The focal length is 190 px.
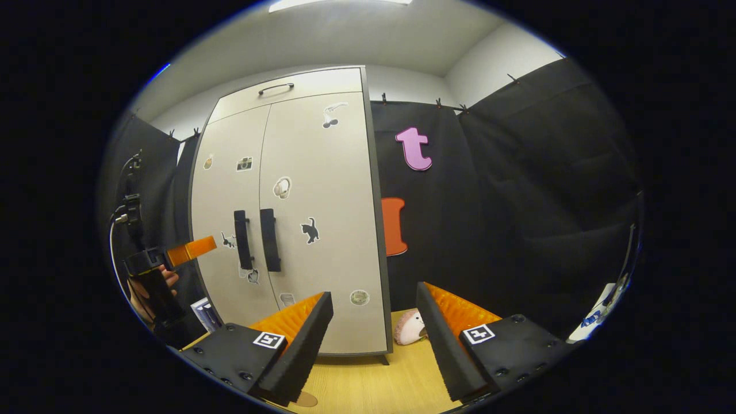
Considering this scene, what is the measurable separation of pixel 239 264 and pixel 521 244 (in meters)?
1.063

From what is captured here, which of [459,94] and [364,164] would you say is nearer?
[364,164]

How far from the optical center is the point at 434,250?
35.82 inches

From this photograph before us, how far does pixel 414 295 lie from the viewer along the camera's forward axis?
36.36 inches

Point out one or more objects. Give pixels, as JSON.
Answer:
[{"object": "wooden floor", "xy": [369, 380]}]

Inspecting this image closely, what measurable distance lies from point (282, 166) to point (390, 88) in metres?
1.546

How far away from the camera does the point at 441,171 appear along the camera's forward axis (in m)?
0.912

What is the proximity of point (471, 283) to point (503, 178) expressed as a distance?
0.693 metres

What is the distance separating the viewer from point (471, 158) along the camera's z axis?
2.908ft

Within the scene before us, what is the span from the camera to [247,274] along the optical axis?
1.106 feet

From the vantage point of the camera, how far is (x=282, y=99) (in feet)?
1.223

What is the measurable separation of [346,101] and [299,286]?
1.613 feet

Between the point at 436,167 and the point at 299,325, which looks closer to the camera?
the point at 299,325

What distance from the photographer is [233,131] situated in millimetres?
352

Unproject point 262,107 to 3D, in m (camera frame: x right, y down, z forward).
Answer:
(-0.289, -0.320, 0.361)

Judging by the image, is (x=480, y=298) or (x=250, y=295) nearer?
(x=250, y=295)

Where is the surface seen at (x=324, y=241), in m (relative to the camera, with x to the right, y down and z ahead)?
(-0.087, 0.067, 0.348)

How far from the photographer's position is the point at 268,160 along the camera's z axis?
1.125 feet
